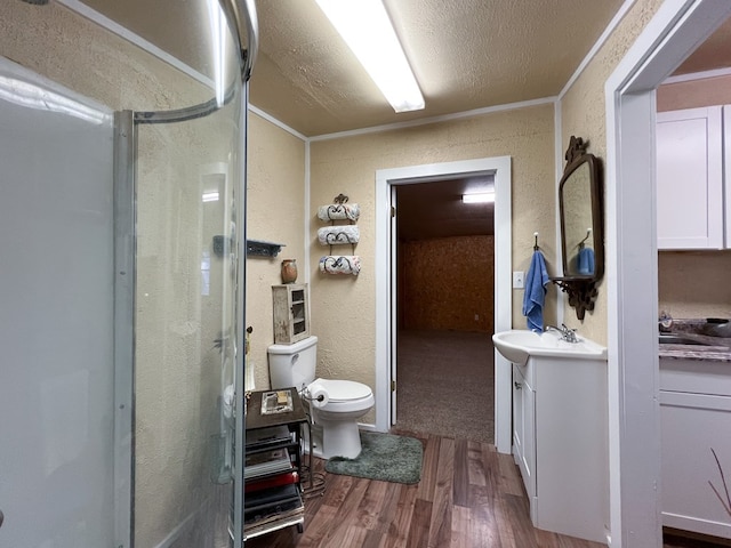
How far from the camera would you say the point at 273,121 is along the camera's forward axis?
2.03 metres

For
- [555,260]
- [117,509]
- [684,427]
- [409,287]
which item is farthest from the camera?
[409,287]

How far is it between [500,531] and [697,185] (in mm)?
1853

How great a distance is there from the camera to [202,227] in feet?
3.20

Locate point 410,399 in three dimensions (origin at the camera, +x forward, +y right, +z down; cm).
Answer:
(274, 42, 116)

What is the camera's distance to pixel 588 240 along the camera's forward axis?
1.39 m

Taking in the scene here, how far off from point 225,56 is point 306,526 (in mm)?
1922

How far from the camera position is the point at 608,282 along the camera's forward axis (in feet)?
3.99

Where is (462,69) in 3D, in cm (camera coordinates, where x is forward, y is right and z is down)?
(155, 51, -108)

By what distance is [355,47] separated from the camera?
1.33 meters

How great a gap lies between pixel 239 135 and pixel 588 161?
1.50 meters

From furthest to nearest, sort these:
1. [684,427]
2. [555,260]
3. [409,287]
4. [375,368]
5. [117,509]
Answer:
[409,287], [375,368], [555,260], [684,427], [117,509]

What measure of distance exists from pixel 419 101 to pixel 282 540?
2.34 meters

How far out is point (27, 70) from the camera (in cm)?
77

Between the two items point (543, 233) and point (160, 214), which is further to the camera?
point (543, 233)

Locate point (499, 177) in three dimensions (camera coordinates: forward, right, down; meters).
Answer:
(1.94, 0.89, -0.64)

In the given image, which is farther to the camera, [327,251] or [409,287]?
[409,287]

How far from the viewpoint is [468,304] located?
591 centimetres

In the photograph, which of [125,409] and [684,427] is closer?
[125,409]

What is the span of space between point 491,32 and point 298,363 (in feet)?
6.82

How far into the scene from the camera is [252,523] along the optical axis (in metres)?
1.22

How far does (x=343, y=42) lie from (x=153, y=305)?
138cm

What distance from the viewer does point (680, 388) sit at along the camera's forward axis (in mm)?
1216
